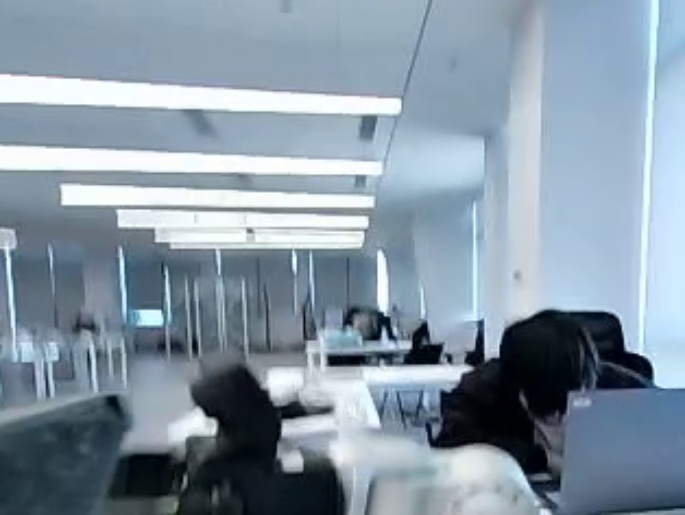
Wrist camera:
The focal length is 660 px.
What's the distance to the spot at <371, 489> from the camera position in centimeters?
About 31.4 cm
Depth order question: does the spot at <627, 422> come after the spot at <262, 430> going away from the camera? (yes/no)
Yes
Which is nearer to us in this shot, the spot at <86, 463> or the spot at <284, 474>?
The spot at <86, 463>
